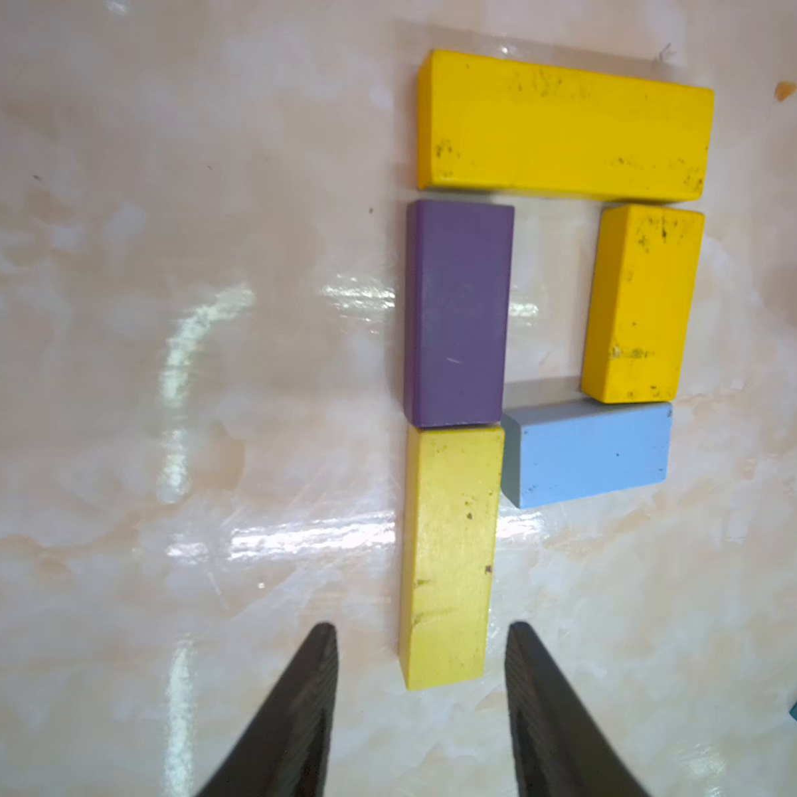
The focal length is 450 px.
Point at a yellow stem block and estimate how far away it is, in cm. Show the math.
Position in the image: (446, 552)
Endpoints: (441, 685), (456, 429)
Apparent size = sqrt((456 - 441)**2 + (685 - 429)**2) = 256 px
Actual size ~ 8.8 cm
Depth = focal length * actual size / apparent size = 450 * 8.8 / 256 = 15.5 cm
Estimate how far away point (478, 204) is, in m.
0.122
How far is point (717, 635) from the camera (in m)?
0.215
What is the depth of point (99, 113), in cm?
10.8
